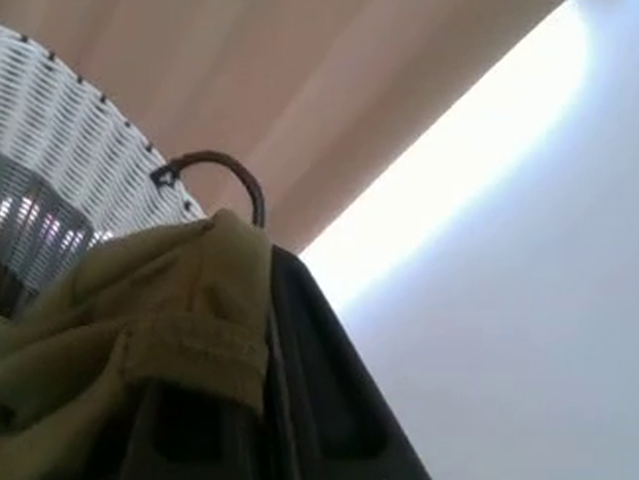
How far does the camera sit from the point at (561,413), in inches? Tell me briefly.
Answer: The point at (561,413) has a depth from the camera of 31.1 inches.
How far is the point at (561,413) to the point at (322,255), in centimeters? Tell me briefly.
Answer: The distance from the point at (561,413) to the point at (322,255) is 51.2 centimeters.
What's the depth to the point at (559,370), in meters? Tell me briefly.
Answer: The point at (559,370) lies at roughly 0.811 meters from the camera.
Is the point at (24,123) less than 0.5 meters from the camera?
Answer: nope
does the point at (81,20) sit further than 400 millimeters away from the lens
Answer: yep
